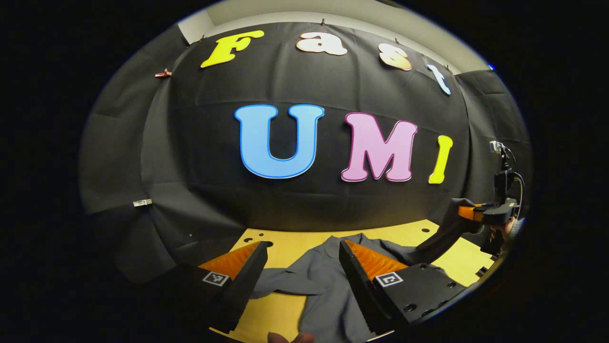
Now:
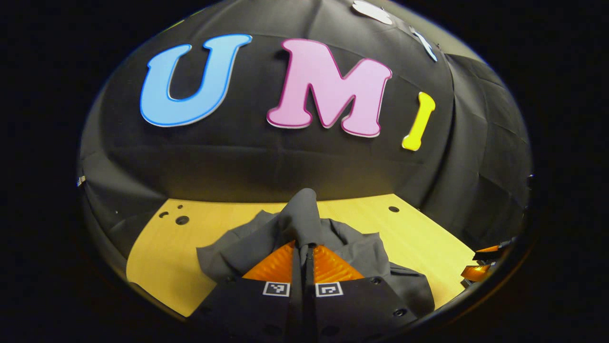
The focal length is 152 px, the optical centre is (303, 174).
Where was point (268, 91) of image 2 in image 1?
[339, 155]
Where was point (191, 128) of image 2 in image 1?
[287, 180]
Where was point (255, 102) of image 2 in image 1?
[330, 162]
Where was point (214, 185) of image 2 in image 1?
[296, 219]
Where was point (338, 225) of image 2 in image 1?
[386, 242]
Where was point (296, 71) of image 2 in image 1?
[357, 141]
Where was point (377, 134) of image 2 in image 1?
[409, 178]
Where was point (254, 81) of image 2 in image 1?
[331, 149]
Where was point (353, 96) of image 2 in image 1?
[392, 154]
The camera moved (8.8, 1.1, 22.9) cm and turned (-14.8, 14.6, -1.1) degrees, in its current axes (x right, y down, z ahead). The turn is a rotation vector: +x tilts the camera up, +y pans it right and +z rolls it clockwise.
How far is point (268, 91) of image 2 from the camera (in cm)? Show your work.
Same point in image 1: (339, 155)
Lens distortion: too large to triangulate
Estimated depth: about 31.9 cm
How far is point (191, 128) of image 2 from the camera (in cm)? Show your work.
Same point in image 1: (287, 180)
Lens distortion: too large to triangulate
Estimated depth: about 30.8 cm
